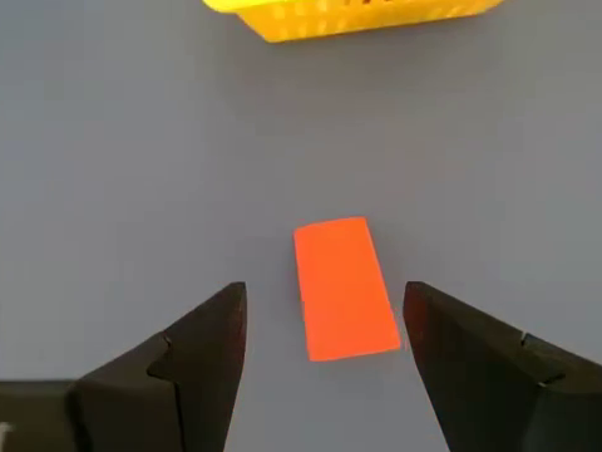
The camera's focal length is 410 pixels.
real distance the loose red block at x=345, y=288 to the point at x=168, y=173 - 90 millimeters
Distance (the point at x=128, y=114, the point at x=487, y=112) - 149 millimeters
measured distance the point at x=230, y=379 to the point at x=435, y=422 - 115 millimeters
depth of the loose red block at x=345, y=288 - 139 millimeters
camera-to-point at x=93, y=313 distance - 173 millimeters
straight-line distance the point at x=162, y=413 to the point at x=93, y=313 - 142 millimeters
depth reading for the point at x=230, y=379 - 85 millimeters
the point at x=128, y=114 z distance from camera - 172 millimeters
